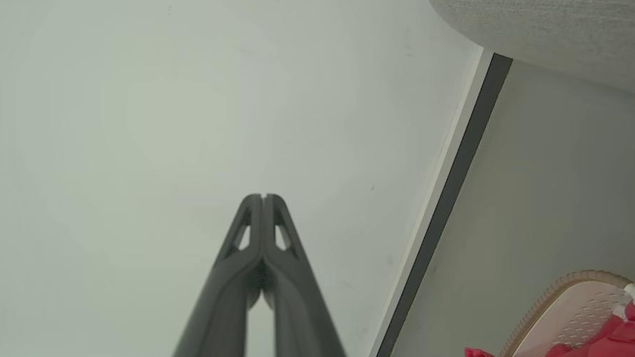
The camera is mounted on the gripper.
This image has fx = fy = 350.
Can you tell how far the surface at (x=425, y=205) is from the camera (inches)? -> 32.3
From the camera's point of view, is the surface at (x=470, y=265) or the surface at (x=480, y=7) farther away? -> surface at (x=470, y=265)
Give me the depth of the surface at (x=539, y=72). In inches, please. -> 24.9
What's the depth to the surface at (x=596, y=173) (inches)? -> 21.1
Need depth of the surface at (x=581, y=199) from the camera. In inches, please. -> 21.8
